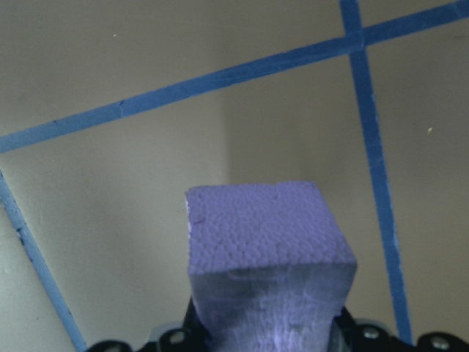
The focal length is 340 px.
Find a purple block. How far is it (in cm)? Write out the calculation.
Pixel: (272, 264)
Opposite edges: (188, 270), (355, 265)
Apparent size = √((355 - 188)² + (270 - 265)²) = 167 px
Actual size ≈ 5.8 cm
Distance from the camera = focal length × actual size / apparent size = 340 × 5.8 / 167 = 11.8 cm
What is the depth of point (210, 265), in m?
0.117
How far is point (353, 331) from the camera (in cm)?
11.4
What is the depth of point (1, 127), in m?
0.211
